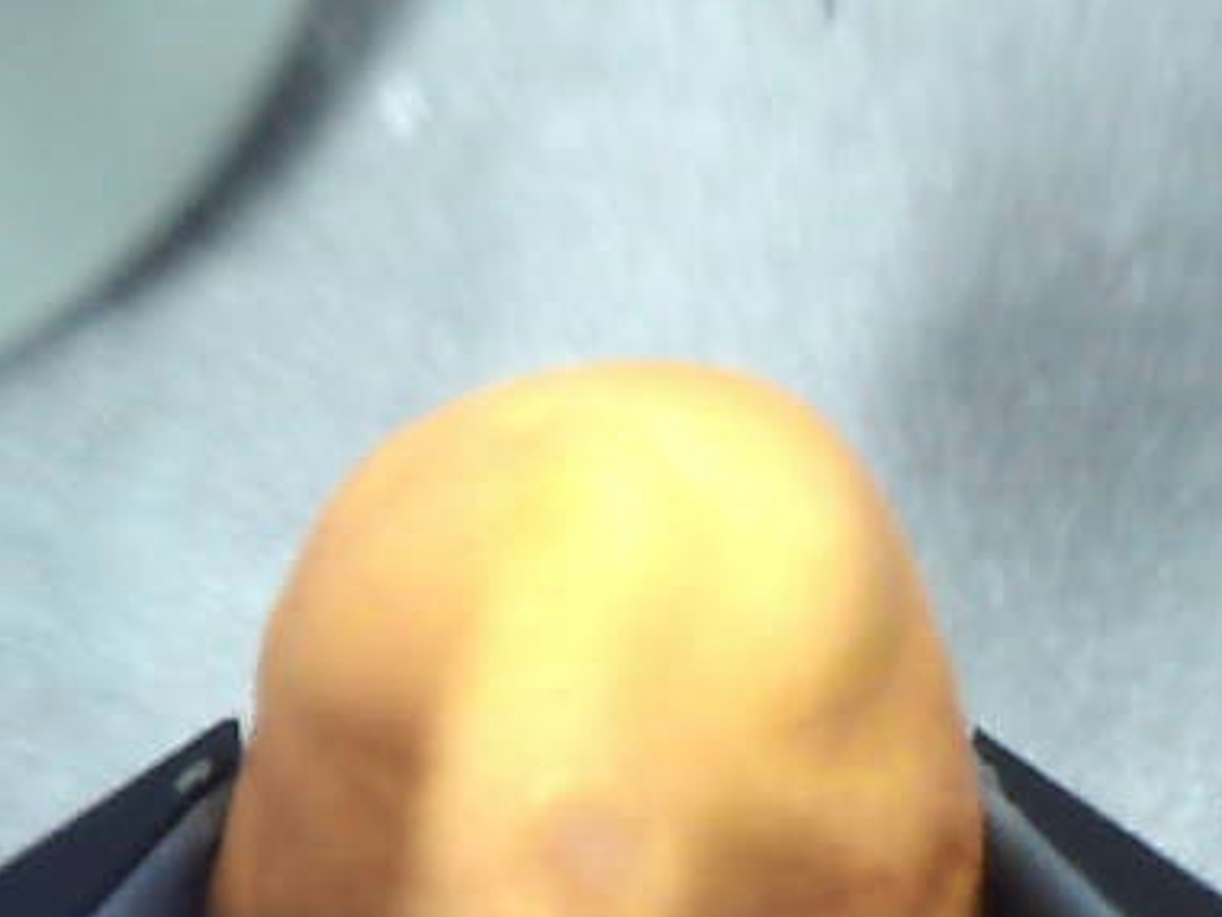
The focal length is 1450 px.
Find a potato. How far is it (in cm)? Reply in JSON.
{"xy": [599, 805], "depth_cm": 8.7}
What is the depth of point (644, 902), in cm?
8.6
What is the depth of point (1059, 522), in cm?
26.6
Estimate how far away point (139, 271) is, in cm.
30.4
